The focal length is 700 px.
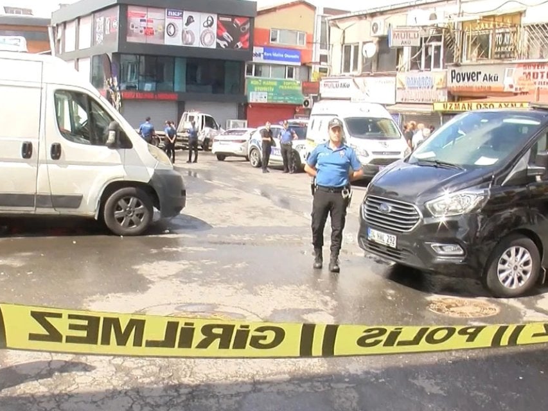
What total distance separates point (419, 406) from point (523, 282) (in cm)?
335

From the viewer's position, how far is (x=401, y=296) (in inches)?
286

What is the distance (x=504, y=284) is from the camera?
728 cm

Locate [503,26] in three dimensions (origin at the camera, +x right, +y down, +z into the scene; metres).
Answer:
(7.85, -6.13, 24.25)

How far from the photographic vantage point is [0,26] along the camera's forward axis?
72901mm

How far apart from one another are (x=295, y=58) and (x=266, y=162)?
3275 centimetres

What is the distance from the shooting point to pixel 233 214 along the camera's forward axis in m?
12.4

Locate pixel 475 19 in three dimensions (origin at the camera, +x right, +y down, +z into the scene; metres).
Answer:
(7.15, -6.62, 25.25)

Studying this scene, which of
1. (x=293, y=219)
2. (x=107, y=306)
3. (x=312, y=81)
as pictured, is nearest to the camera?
(x=107, y=306)

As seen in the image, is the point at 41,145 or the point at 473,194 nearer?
the point at 473,194

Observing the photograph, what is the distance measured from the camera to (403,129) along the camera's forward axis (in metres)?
27.2

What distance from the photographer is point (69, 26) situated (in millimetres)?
56083

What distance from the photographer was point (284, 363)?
5.16 m

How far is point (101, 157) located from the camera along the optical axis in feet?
30.8

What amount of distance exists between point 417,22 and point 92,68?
29.4 metres

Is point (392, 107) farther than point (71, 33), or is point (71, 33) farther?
point (71, 33)

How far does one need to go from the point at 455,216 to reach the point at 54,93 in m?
5.32

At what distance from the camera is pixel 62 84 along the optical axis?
914cm

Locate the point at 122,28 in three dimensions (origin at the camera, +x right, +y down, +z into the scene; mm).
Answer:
(-9808, -11446, 45157)

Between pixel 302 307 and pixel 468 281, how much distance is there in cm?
244

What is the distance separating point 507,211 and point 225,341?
177 inches

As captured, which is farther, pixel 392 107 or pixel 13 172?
pixel 392 107

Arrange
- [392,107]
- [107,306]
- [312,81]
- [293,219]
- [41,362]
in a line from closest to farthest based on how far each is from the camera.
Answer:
[41,362], [107,306], [293,219], [392,107], [312,81]
